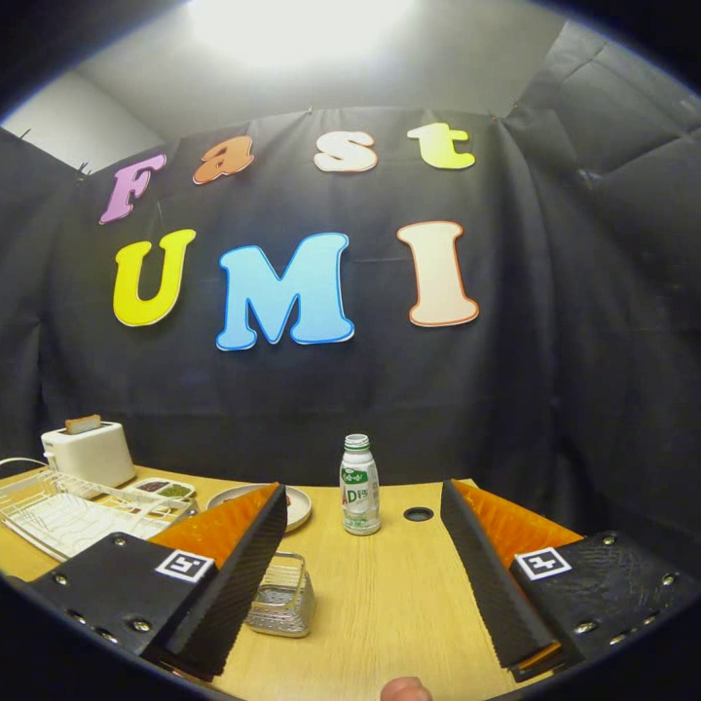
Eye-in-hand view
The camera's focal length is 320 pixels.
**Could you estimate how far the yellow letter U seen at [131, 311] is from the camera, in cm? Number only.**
74

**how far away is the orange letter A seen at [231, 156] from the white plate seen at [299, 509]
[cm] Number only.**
117

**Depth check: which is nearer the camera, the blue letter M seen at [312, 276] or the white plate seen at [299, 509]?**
white plate

